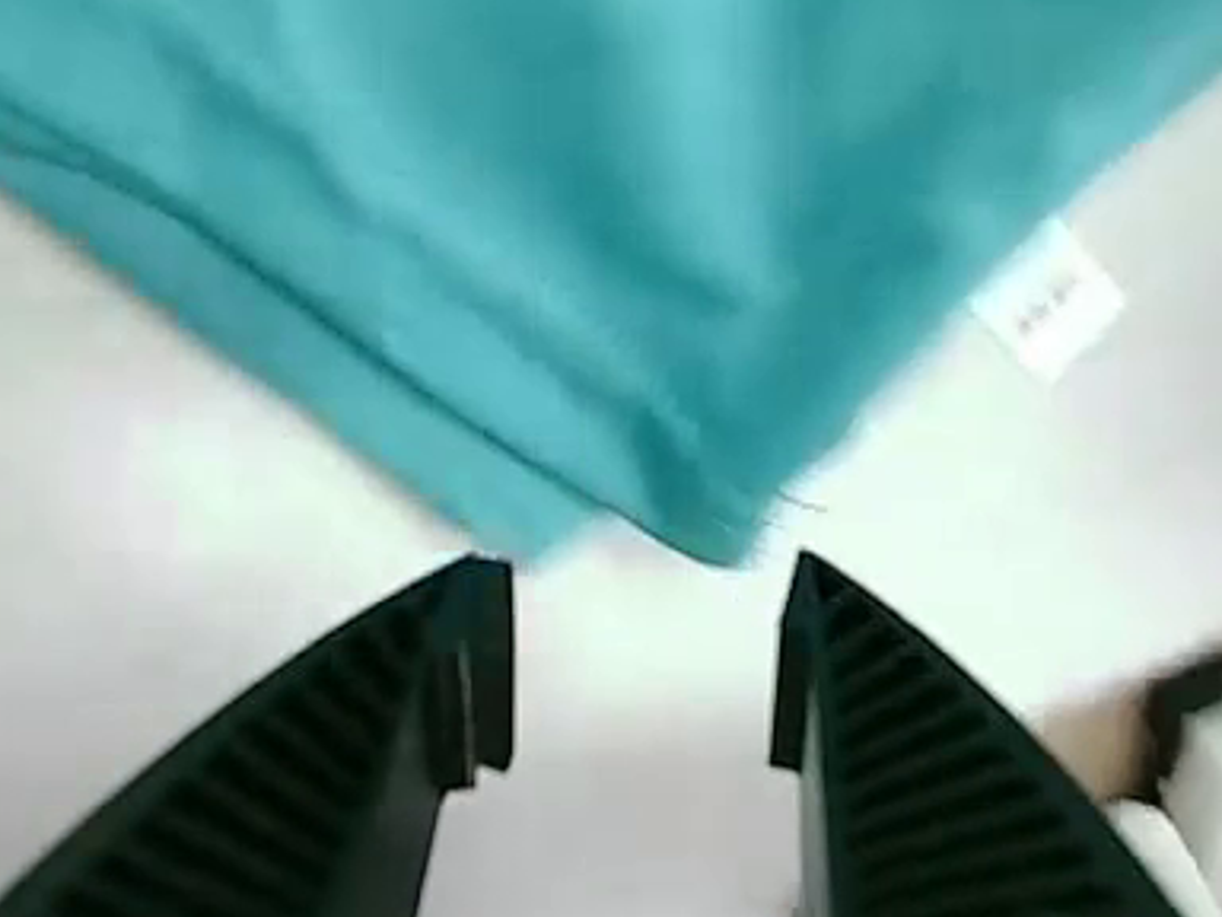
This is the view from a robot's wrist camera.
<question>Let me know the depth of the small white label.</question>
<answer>~19.0 cm</answer>
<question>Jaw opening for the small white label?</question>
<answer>~1.5 cm</answer>
